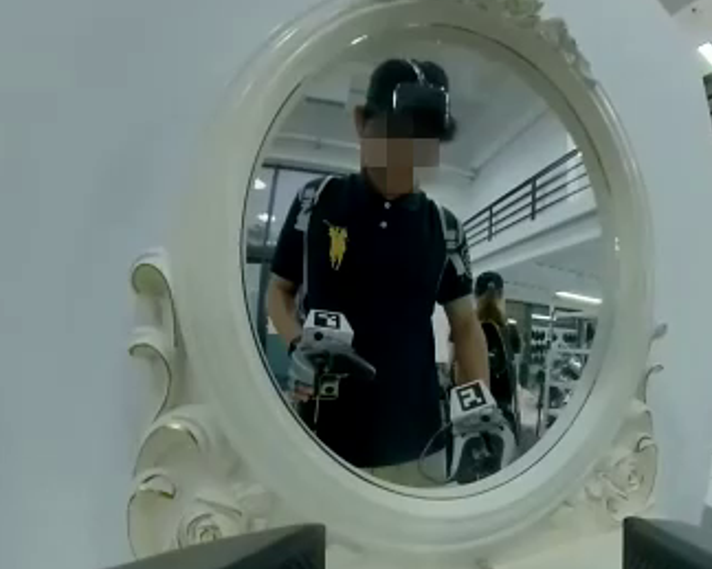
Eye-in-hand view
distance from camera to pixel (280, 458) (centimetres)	26.4
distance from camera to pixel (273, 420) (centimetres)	27.3
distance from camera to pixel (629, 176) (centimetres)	36.6
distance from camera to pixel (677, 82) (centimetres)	52.7
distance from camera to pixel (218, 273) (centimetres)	29.1
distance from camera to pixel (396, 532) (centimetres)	25.5
